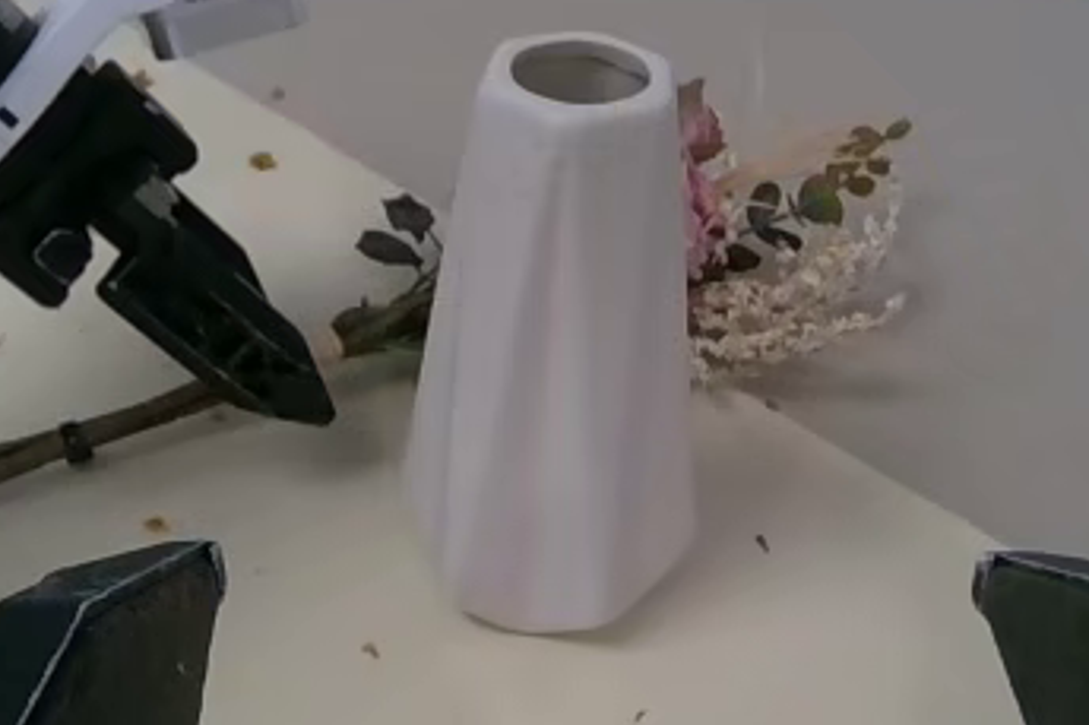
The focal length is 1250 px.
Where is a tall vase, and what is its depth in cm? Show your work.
Pixel: (552, 482)
Edge pixels: (550, 36), (550, 631)
Size in pixels = 631 - 36 = 595 px
Real size: about 15.0 cm
Depth = focal length * real size / size in pixels = 1250 * 15.0 / 595 = 31.5 cm
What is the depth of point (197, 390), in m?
0.394
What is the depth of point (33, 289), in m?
0.335
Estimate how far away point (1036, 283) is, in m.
0.475
